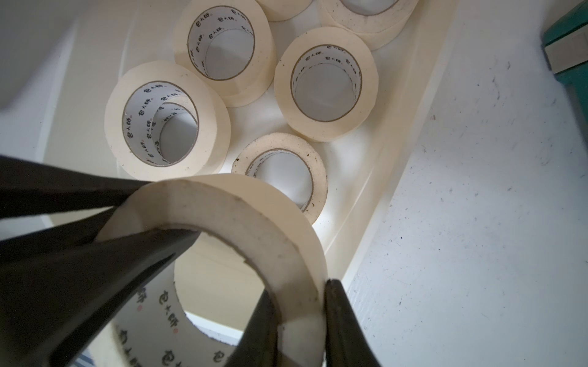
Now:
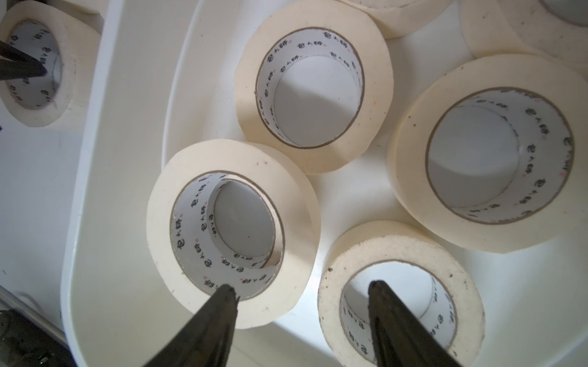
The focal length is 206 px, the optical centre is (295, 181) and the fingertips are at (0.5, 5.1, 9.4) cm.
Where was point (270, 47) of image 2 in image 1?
[197, 16]
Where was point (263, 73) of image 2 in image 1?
[194, 34]
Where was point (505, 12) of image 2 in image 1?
[325, 4]
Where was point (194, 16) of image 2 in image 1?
out of view
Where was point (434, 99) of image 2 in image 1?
[293, 50]
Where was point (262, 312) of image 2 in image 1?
[185, 170]
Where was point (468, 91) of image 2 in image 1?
[310, 46]
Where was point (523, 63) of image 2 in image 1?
[335, 31]
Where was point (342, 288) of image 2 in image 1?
[246, 171]
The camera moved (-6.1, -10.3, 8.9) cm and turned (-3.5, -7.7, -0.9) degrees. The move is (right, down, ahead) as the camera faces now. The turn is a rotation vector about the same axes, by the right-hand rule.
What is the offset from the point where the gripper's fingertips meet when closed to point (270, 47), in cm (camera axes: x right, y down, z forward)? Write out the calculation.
In image 1: (197, 16)
Lens distortion: small, but non-square pixels can throw off triangulation
Depth by eye: about 15.3 cm
Right of the camera: about -1.9 cm
Down from the camera: about -9.3 cm
Offset = (right, down, depth) - fingertips = (-1.9, -9.3, 15.3) - (0.5, 5.1, 9.4) = (-2.4, -14.4, 5.9) cm
Would the fingertips close on that exact spot? no
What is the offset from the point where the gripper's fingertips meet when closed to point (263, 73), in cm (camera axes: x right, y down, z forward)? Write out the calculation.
In image 1: (194, 34)
Lens distortion: small, but non-square pixels can throw off triangulation
Depth by eye: about 16.1 cm
Right of the camera: about -2.5 cm
Down from the camera: about -7.8 cm
Offset = (right, down, depth) - fingertips = (-2.5, -7.8, 16.1) - (0.5, 5.1, 9.4) = (-3.0, -12.9, 6.7) cm
Would the fingertips close on that exact spot? no
